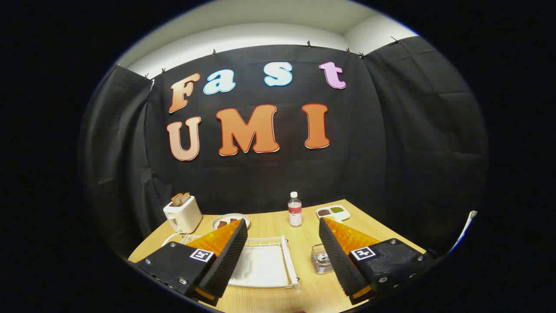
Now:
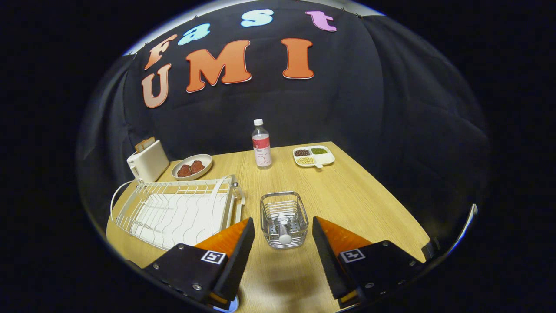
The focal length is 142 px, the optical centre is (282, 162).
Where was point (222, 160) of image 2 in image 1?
[256, 218]
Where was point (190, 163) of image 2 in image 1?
[227, 220]
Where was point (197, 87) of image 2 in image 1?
[230, 152]
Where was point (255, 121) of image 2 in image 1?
[291, 194]
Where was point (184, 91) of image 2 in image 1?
[217, 152]
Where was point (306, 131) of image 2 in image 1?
[323, 191]
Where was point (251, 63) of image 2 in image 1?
[278, 133]
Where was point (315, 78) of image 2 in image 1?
[330, 146]
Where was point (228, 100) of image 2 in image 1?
[258, 166]
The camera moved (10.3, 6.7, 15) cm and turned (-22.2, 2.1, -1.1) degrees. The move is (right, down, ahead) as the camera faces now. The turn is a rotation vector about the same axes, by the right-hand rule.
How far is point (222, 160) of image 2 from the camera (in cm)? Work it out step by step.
In image 1: (256, 218)
Lens distortion: too large to triangulate
Depth ≈ 60.1 cm
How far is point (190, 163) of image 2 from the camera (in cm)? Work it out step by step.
In image 1: (227, 220)
Lens distortion: too large to triangulate
Depth ≈ 56.0 cm
